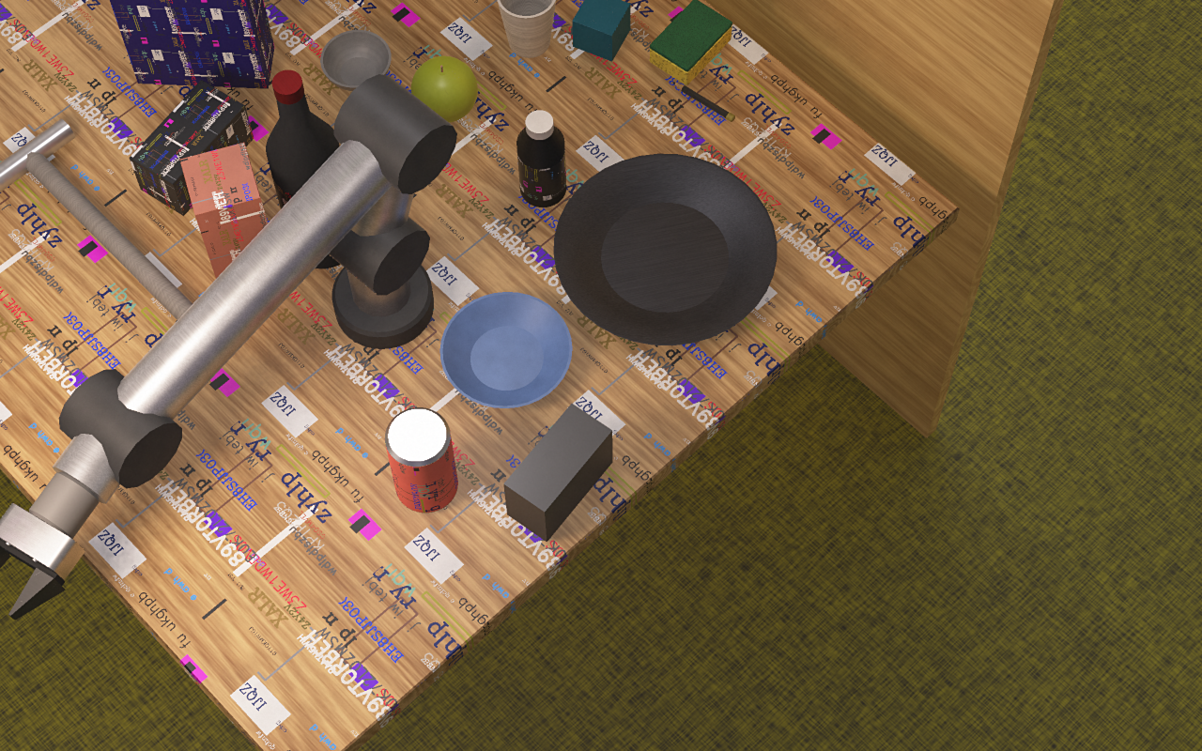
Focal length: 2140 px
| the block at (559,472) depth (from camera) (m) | 2.17 |
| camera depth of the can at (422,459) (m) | 2.13 |
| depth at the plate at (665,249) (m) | 2.38 |
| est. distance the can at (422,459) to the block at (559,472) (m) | 0.14 |
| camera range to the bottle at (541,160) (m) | 2.33 |
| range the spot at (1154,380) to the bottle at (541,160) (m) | 1.14 |
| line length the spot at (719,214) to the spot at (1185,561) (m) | 0.95 |
